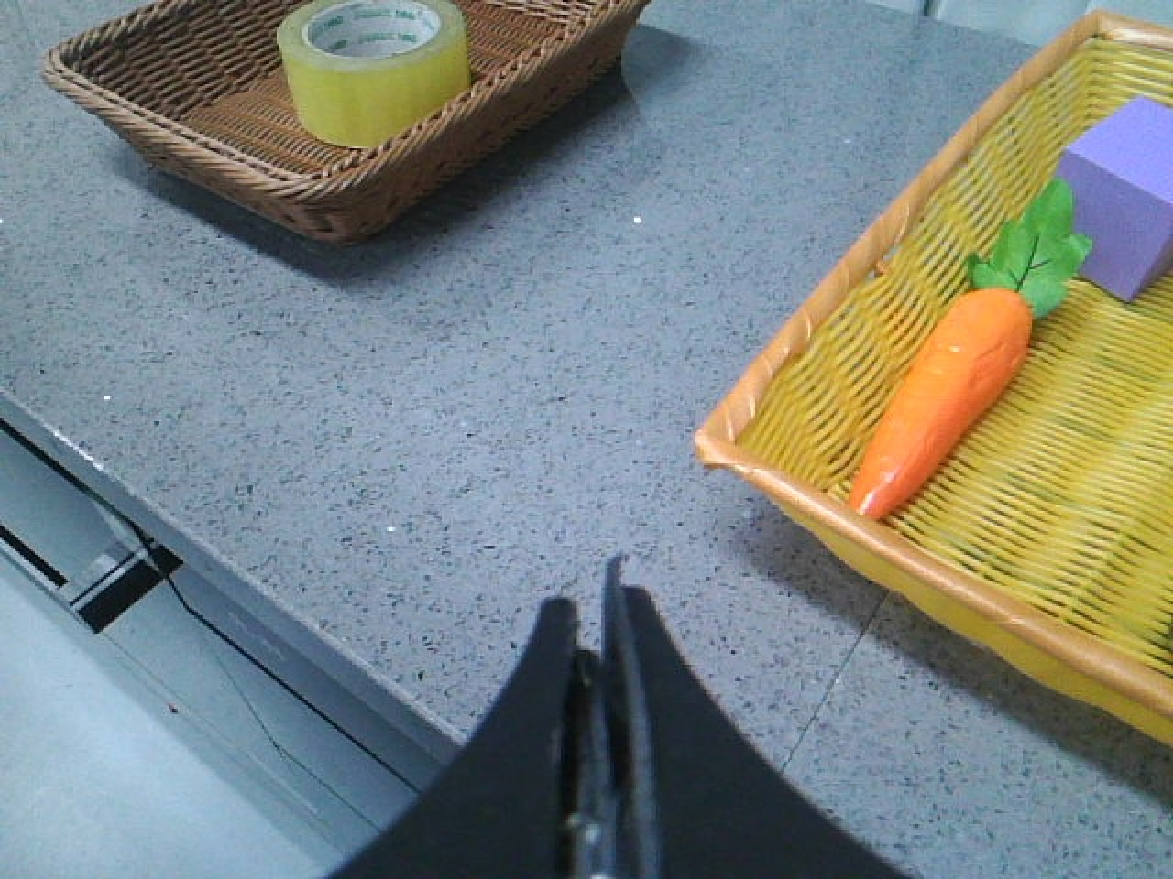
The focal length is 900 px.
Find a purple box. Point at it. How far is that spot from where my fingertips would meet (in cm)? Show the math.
Where the fingertips would meet: at (603, 665), depth ≈ 11.7 cm
Purple box: at (1118, 169), depth ≈ 40.7 cm
Forward = object depth − fingertip depth = 40.7 − 11.7 = 29.0 cm
Right of the fingertips ≈ 23.7 cm
Down from the fingertips ≈ -14.3 cm
Total distance = √(forward² + right² + down²) = √(29.0² + 23.7² + (-14.3)²) = 40.1 cm
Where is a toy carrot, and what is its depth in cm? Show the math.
Position in the image: (972, 356)
Edges: (933, 330), (1011, 378)
Apparent size = √((1011 − 933)² + (378 − 330)²) = 92 px
Actual size ≈ 3.7 cm
Distance from the camera = focal length × actual size / apparent size = 900 × 3.7 / 92 = 36.2 cm
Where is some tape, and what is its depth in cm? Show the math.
Position in the image: (372, 65)
Edges: (286, 74), (470, 74)
Apparent size = 470 − 286 = 184 px
Actual size ≈ 10.5 cm
Distance from the camera = focal length × actual size / apparent size = 900 × 10.5 / 184 = 51.4 cm
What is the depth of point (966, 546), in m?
0.352
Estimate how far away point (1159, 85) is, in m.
0.476
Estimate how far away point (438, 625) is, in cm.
34.1
